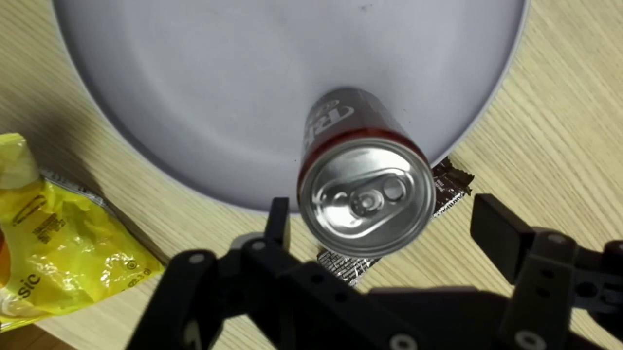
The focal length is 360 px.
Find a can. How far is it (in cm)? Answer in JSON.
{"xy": [366, 183], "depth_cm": 14.1}
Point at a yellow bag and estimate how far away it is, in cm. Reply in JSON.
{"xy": [74, 259], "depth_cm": 24.2}
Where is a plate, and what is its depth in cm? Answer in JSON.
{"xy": [206, 73], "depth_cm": 22.7}
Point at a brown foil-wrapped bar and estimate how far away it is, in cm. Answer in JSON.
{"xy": [453, 180], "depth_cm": 23.8}
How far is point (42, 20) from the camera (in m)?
0.22
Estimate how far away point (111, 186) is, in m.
0.27
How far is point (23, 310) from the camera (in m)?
0.24
